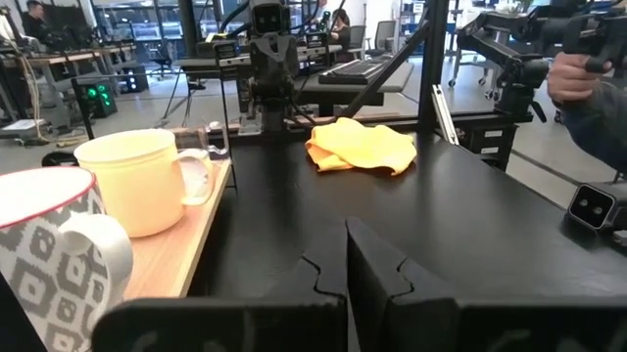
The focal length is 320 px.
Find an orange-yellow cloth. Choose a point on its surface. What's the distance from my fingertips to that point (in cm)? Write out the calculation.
Where the fingertips would meet: at (345, 234), depth ≈ 11.0 cm
Orange-yellow cloth: at (347, 146), depth ≈ 55.4 cm
Ahead = object depth - fingertip depth = 55.4 - 11.0 = 44.4 cm
Right of the fingertips ≈ 4.4 cm
Down from the fingertips ≈ -7.7 cm
Total distance = √(ahead² + right² + down²) = √(44.4² + 4.4² + (-7.7)²) = 45.3 cm
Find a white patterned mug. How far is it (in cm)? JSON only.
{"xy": [66, 252], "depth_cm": 16.7}
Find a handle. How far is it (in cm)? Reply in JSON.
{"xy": [197, 154], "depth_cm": 29.8}
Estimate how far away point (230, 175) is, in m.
0.530
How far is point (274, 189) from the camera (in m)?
0.485
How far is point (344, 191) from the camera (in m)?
0.472
